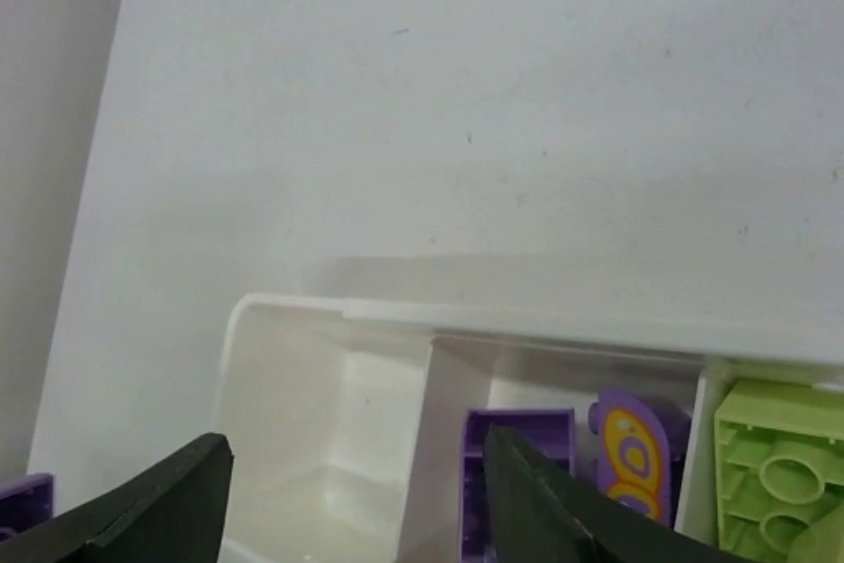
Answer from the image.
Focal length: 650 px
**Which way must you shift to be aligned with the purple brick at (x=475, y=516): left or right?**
right

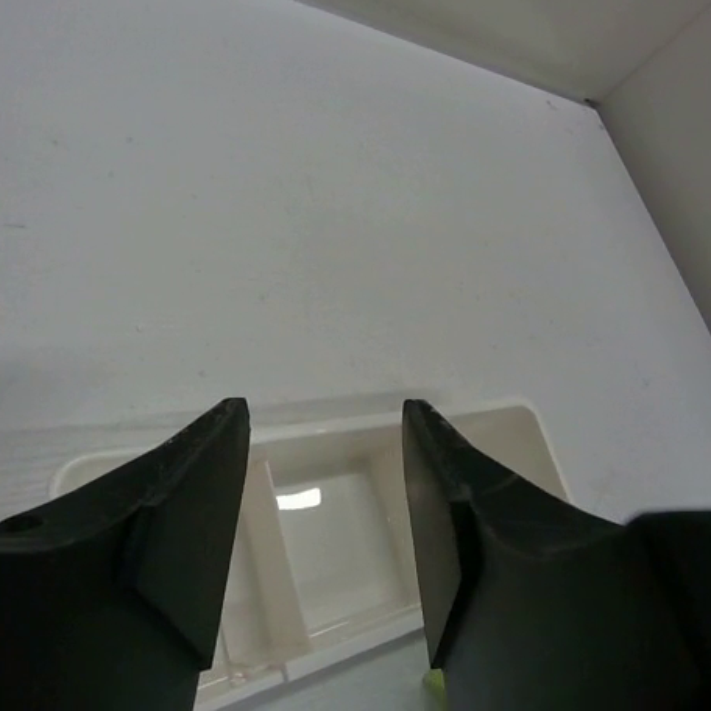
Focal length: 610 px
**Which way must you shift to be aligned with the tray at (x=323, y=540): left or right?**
left

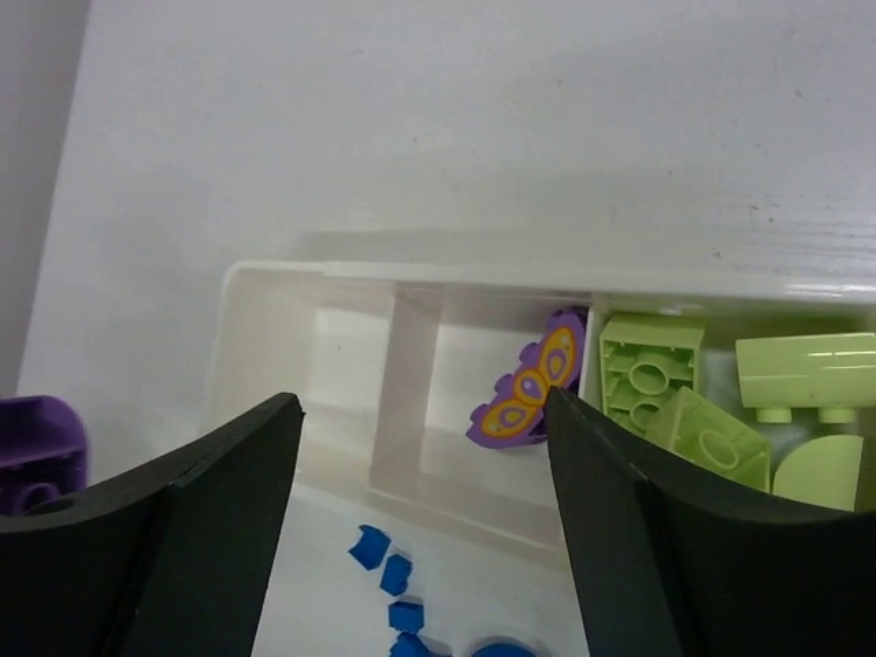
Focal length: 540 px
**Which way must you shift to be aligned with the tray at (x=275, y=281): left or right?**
left

